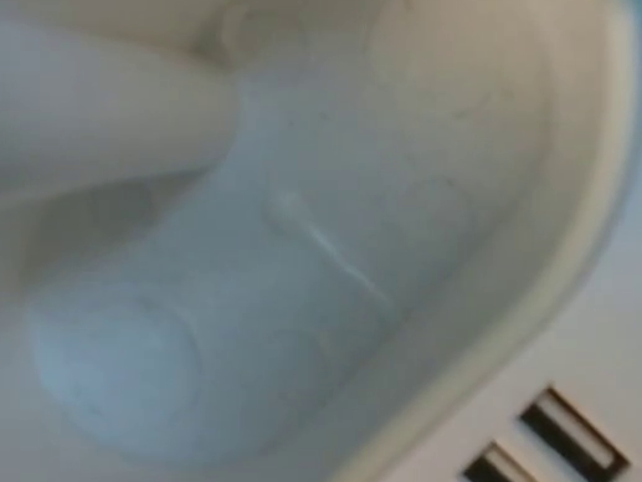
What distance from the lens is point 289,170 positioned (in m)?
0.125

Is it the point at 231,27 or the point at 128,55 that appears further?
the point at 231,27

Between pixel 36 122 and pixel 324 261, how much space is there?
5.2 cm

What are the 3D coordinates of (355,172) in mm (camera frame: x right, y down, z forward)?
(4, -8, 124)

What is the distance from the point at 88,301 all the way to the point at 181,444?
0.019 m

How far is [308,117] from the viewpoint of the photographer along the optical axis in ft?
0.406

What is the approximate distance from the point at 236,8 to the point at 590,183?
0.201ft

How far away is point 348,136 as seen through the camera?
0.123 m

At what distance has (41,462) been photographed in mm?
117

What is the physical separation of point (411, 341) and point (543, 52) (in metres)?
0.034

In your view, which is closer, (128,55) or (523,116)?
(128,55)

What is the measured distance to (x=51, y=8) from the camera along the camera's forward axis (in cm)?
8.8

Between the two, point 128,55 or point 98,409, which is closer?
point 128,55

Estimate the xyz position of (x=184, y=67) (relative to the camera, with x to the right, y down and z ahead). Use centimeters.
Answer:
(-1.3, -1.6, 11.2)

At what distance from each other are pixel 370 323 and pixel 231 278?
16 millimetres

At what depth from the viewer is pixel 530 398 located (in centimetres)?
11.9

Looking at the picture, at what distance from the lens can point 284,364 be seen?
0.128 meters

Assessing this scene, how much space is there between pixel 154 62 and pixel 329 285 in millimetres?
34

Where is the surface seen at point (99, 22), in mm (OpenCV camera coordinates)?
(-18, -18, 97)

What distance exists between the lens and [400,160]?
0.123 metres

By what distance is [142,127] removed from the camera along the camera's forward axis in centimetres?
9.7
